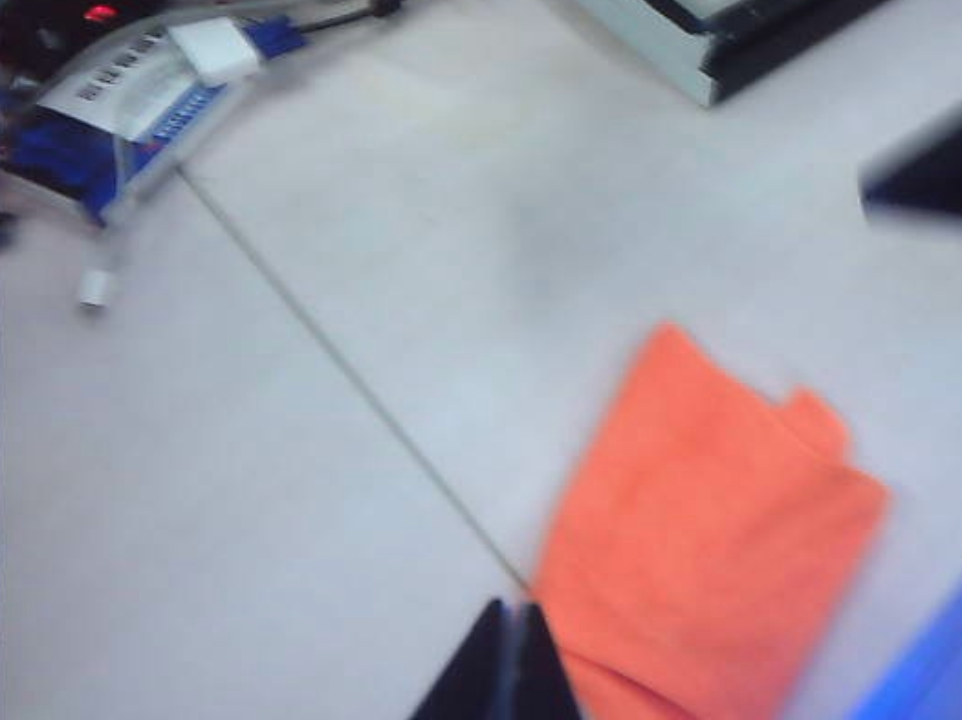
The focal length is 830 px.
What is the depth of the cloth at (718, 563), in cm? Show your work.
True span ≈ 14.6 cm
Endpoints: (571, 486), (827, 621)
Span in the image = √((827 - 571)² + (621 - 486)²) = 289 px
Depth = focal length · true span / span in the image = 830 · 14.6 / 289 = 41.9 cm
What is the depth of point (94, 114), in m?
0.542
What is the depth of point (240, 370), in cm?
47.6
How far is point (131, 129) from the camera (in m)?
0.538
